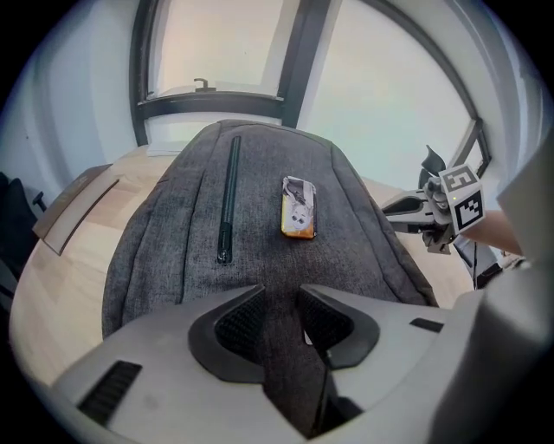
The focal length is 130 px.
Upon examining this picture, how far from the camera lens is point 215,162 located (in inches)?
5.46

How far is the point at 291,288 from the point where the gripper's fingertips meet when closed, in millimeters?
12

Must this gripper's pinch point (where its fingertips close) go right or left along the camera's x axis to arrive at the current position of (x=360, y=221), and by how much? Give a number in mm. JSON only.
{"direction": "right", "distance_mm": 103}

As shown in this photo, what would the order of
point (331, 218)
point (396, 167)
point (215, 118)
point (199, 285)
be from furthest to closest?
point (396, 167)
point (215, 118)
point (331, 218)
point (199, 285)

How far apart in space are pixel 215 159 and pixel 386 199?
1.722ft

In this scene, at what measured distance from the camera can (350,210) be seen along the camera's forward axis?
0.169 metres

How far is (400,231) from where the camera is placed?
6.95 inches

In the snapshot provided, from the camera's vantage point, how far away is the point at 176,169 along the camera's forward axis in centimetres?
13.2

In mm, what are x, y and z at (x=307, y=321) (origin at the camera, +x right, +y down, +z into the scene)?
(25, 87, 97)

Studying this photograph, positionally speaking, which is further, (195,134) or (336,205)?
(195,134)

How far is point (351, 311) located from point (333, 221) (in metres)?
0.107

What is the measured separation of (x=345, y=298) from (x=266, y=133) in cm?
21.3

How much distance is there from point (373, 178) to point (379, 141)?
266 millimetres

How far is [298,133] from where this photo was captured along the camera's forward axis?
19.9 cm

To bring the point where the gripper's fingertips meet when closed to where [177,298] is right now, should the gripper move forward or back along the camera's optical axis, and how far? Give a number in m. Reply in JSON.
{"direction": "back", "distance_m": 0.020}

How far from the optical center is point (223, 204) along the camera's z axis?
0.409 feet

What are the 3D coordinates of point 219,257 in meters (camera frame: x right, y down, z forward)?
(-0.051, 0.030, 0.104)

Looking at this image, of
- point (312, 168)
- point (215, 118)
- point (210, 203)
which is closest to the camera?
point (210, 203)

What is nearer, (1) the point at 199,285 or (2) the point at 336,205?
(1) the point at 199,285

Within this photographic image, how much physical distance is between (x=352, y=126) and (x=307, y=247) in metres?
0.832

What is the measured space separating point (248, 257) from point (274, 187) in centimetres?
8.1

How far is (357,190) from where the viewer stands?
191mm

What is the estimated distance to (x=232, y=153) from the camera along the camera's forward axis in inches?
5.69

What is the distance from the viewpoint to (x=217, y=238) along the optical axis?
0.114 metres

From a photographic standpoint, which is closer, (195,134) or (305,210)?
(305,210)

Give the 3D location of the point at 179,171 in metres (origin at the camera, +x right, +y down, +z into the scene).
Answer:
(-0.121, -0.061, 0.131)

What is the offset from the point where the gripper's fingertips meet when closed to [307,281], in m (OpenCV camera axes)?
(0.020, 0.005, 0.010)
